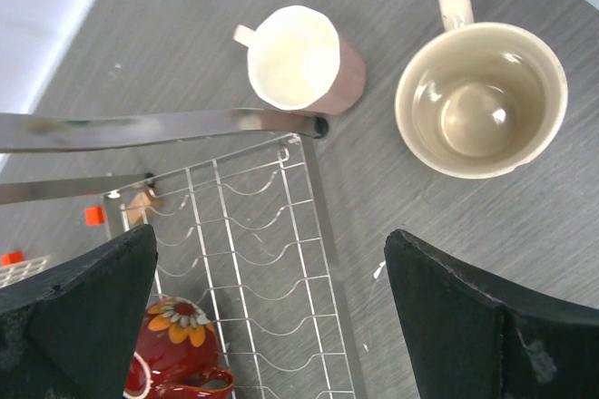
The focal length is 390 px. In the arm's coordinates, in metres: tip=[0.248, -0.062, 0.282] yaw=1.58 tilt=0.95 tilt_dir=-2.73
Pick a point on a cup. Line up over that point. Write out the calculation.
Cup: at (481, 100)
Where the gripper would land: (405, 197)
Offset right in the image ≈ 0.067 m
Offset up in the image ≈ 0.089 m
Image right, in the arm's axes = (cos(yaw), sin(yaw)) = (cos(1.58), sin(1.58)) = (-0.009, 1.000)
Image up, in the arm's axes = (-sin(yaw), cos(yaw)) = (-1.000, -0.009)
Move = offset right × image right + offset up × image up = 0.067 × (-0.009, 1.000) + 0.089 × (-1.000, -0.009) = (-0.090, 0.066) m
Goal = tip + move = (0.248, -0.062) + (-0.090, 0.066) = (0.158, 0.004) m
Distance to move = √((-0.090)² + 0.066²) = 0.112 m
Lined up to begin with (within 0.02 m)? 0.112 ≥ 0.02, so no
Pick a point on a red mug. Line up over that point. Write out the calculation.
Red mug: at (173, 366)
Where the gripper would land: (405, 197)
Offset right in the image ≈ -0.212 m
Offset up in the image ≈ -0.176 m
Image right, in the arm's axes = (cos(yaw), sin(yaw)) = (cos(1.58), sin(1.58)) = (-0.009, 1.000)
Image up, in the arm's axes = (-sin(yaw), cos(yaw)) = (-1.000, -0.009)
Move = offset right × image right + offset up × image up = -0.212 × (-0.009, 1.000) + (-0.176) × (-1.000, -0.009) = (0.178, -0.210) m
Goal = tip + move = (0.248, -0.062) + (0.178, -0.210) = (0.426, -0.272) m
Distance to move = √(0.178² + (-0.210)²) = 0.275 m
Lined up to begin with (within 0.02 m)? 0.275 ≥ 0.02, so no
